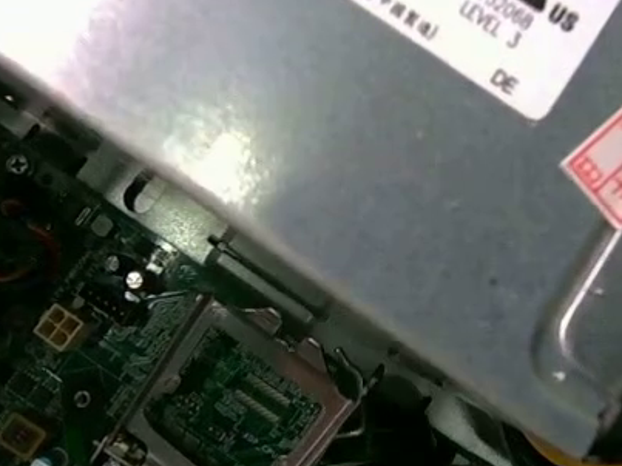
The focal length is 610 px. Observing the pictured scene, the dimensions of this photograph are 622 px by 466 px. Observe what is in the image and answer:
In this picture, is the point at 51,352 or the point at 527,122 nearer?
the point at 527,122

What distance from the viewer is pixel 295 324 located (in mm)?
187

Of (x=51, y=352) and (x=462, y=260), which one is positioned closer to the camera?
(x=462, y=260)

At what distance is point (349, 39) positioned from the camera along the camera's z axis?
45mm

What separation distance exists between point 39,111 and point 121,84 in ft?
0.574

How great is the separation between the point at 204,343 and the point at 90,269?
4.0cm

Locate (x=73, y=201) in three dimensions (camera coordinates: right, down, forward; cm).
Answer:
(-7.1, -0.9, 19.1)

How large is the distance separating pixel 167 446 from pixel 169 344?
29 millimetres

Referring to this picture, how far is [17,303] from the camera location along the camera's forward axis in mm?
185

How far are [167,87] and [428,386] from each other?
15.9cm

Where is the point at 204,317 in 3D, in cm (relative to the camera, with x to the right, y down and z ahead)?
(-3.1, 2.5, 18.5)

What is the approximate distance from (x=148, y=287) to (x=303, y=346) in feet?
0.160

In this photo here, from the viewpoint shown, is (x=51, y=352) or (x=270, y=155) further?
(x=51, y=352)

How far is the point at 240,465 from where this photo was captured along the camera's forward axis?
179 mm

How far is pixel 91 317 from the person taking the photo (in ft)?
0.605

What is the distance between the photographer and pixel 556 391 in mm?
42

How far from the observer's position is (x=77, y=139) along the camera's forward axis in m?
0.202

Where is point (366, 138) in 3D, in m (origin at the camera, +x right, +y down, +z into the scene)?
(0.004, -0.007, 0.044)

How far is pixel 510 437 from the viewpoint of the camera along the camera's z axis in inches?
6.62

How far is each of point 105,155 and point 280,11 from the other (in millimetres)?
167

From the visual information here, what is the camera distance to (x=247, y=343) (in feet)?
0.603
